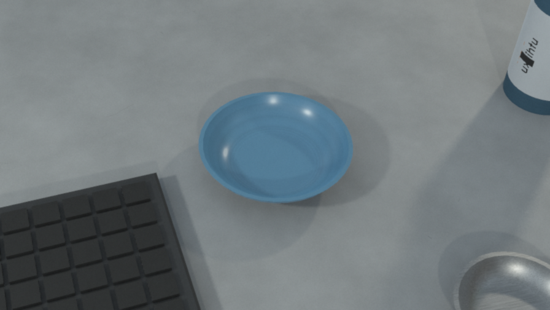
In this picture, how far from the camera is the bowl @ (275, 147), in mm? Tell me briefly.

Roughly 530 millimeters.

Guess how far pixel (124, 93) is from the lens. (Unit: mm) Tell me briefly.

About 570 millimeters.

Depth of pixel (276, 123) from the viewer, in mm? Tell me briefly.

I'd say 543 millimeters.

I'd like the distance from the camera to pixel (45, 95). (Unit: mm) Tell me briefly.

The camera is 565 millimeters from pixel (45, 95).

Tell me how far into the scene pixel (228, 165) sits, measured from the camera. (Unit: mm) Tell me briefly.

Somewhere near 513 millimeters.

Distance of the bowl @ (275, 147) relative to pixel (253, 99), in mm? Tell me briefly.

Roughly 40 millimeters in a straight line.

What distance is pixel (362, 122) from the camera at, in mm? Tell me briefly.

That's 557 millimeters.

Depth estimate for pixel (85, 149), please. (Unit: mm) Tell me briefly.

527 millimeters.

